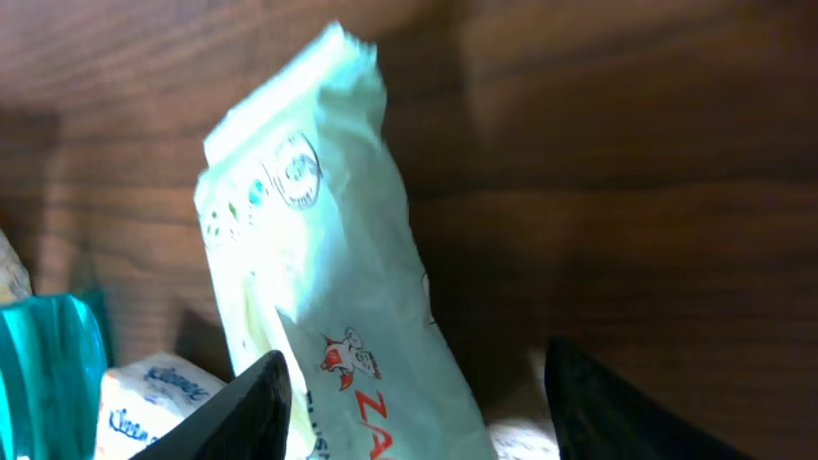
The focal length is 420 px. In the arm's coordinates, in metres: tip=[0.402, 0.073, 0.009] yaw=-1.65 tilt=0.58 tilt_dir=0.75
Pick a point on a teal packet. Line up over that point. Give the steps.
Teal packet: pixel (320, 274)
Going straight down, the gripper lands at: (404, 380)
Gap right in the image ≈ -0.012 m
Gap up in the image ≈ 0.025 m
Image right, in the arm's axes = (cos(yaw), sin(yaw)) = (cos(-1.65), sin(-1.65)) = (-0.079, -0.997)
Image up, in the arm's axes = (-sin(yaw), cos(yaw)) = (0.997, -0.079)
Move = gap right × image right + gap up × image up = -0.012 × (-0.079, -0.997) + 0.025 × (0.997, -0.079) = (0.026, 0.010) m
New position = tip + move = (0.402, 0.073) + (0.026, 0.010) = (0.428, 0.083) m
Distance to move = √(0.026² + 0.010²) = 0.028 m
Lined up already (within 0.02 m)? 0.028 ≥ 0.02, so no
